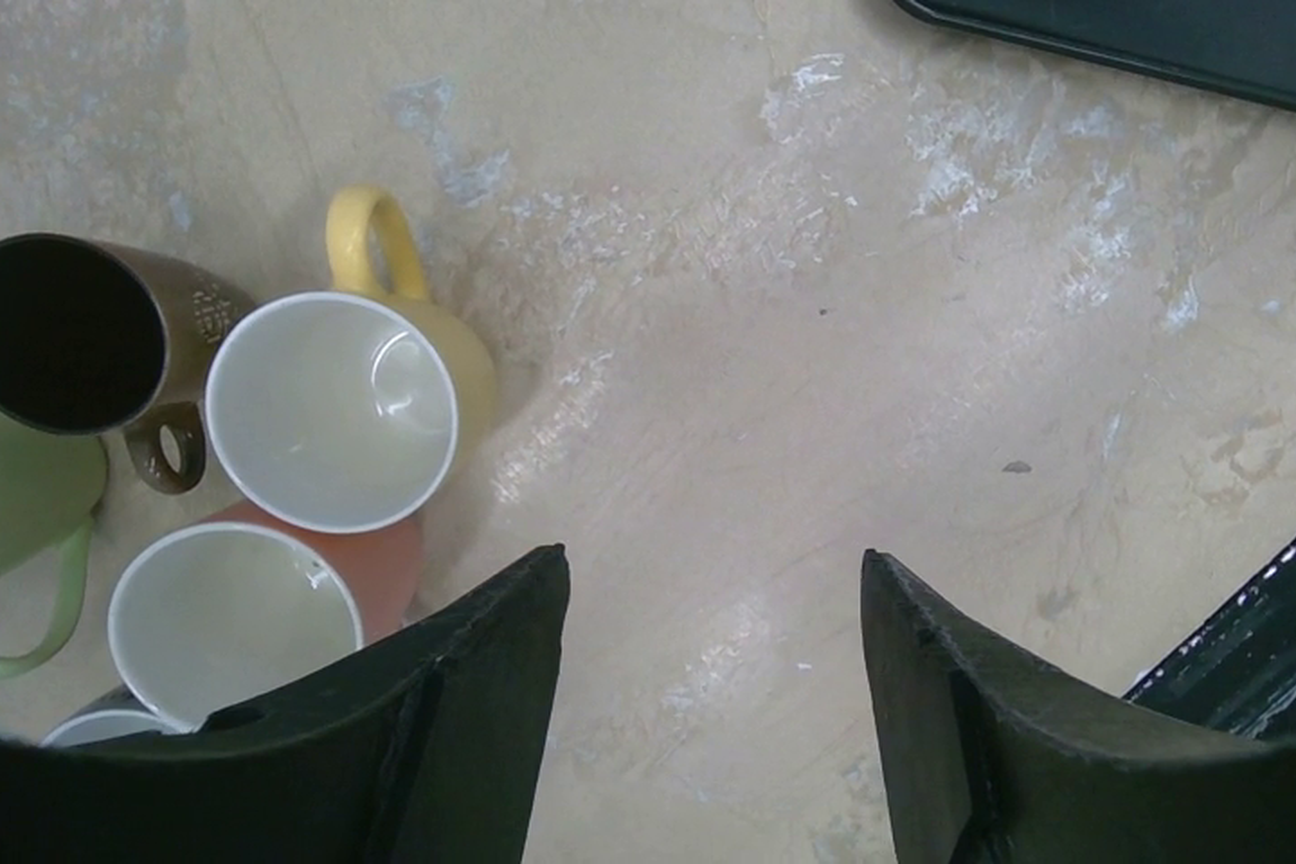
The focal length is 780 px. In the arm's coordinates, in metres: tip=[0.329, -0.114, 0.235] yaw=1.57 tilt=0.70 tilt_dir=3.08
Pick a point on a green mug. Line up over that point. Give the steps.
Green mug: at (40, 468)
Where the gripper would land: (707, 422)
Error right in the picture ≈ -0.266 m
Error up in the picture ≈ -0.012 m
Picture right, in the arm's axes = (cos(yaw), sin(yaw)) = (cos(1.57), sin(1.57)) = (0.001, 1.000)
Picture up, in the arm's axes = (-sin(yaw), cos(yaw)) = (-1.000, 0.001)
Move = error right × picture right + error up × picture up = -0.266 × (0.001, 1.000) + (-0.012) × (-1.000, 0.001) = (0.012, -0.266) m
Target = tip + move = (0.329, -0.114) + (0.012, -0.266) = (0.341, -0.380) m
Distance to move = √(0.012² + (-0.266)²) = 0.266 m
Lined up before the move (within 0.02 m)? 0.266 ≥ 0.02, so no
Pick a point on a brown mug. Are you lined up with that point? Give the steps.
Brown mug: at (110, 319)
Where the gripper would land: (707, 422)
Error right in the picture ≈ -0.221 m
Error up in the picture ≈ 0.047 m
Picture right, in the arm's axes = (cos(yaw), sin(yaw)) = (cos(1.57), sin(1.57)) = (0.001, 1.000)
Picture up, in the arm's axes = (-sin(yaw), cos(yaw)) = (-1.000, 0.001)
Move = error right × picture right + error up × picture up = -0.221 × (0.001, 1.000) + 0.047 × (-1.000, 0.001) = (-0.047, -0.221) m
Target = tip + move = (0.329, -0.114) + (-0.047, -0.221) = (0.282, -0.335) m
Distance to move = √((-0.047)² + (-0.221)²) = 0.226 m
Lined up (within 0.02 m)? 0.226 ≥ 0.02, so no
